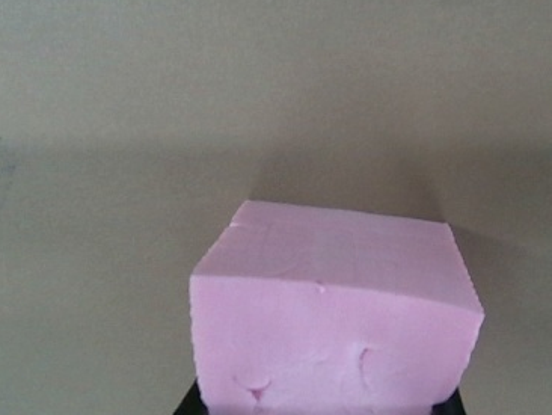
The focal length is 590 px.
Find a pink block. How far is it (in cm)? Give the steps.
Position in the image: (337, 320)
Opposite edges: (195, 354), (461, 376)
Size in pixels = sqrt((461 - 195)^2 + (376 - 354)^2) = 267 px
Actual size: about 5.6 cm
Depth = focal length * actual size / size in pixels = 590 * 5.6 / 267 = 12.4 cm
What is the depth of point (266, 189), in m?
0.176
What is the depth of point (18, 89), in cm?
16.9
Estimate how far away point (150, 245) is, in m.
0.179
